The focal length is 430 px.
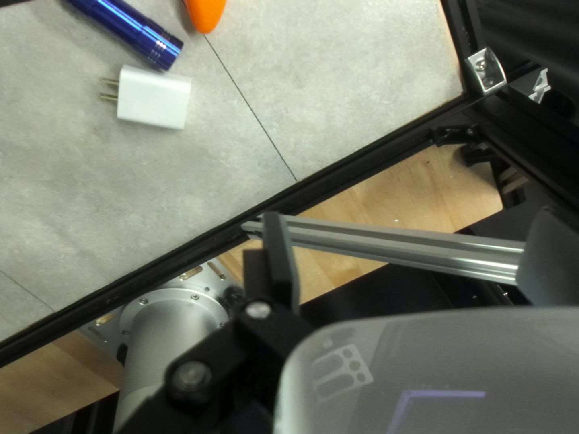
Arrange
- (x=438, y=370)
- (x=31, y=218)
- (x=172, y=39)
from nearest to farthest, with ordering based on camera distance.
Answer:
(x=438, y=370), (x=172, y=39), (x=31, y=218)

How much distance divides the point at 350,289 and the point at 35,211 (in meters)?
0.379

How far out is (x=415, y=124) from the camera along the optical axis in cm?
38.8

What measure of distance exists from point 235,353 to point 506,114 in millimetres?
321

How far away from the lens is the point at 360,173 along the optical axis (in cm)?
39.3

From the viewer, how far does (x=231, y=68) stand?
1.115 feet

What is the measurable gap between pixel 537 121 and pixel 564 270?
224 millimetres

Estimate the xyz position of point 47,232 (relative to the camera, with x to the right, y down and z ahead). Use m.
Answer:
(-0.232, 0.015, 0.396)

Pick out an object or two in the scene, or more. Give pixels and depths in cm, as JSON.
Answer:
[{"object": "white charger", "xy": [154, 99], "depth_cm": 31.8}]

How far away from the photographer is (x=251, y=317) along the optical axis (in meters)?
0.103

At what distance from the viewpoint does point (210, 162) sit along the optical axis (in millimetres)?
382

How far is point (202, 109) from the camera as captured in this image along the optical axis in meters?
0.354

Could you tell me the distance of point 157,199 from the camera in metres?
0.395

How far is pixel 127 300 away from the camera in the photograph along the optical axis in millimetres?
454

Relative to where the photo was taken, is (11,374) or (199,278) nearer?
(199,278)

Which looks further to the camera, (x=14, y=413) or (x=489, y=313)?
(x=14, y=413)

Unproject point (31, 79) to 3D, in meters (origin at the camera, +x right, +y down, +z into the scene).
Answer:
(-0.199, -0.107, 0.318)

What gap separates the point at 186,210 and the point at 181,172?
0.041 metres
